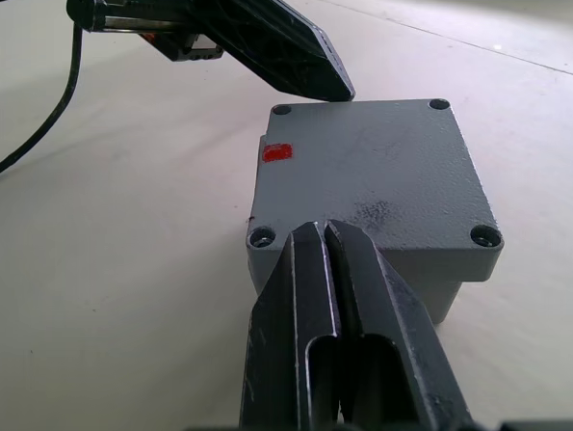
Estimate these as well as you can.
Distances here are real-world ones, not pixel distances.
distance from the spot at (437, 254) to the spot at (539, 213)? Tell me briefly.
Close to 117 mm.
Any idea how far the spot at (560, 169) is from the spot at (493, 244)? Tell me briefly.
Close to 140 mm.
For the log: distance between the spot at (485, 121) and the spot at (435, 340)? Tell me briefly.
roughly 224 mm
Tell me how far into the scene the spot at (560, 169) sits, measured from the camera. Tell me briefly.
The depth is 202 mm.
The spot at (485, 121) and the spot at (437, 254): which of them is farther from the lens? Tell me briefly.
That's the spot at (485, 121).
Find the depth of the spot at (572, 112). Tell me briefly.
It's about 236 mm away.
